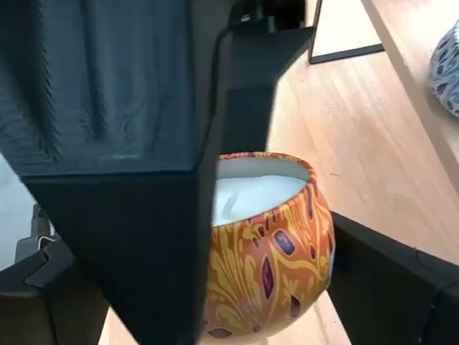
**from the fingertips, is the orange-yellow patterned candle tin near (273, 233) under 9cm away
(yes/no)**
yes

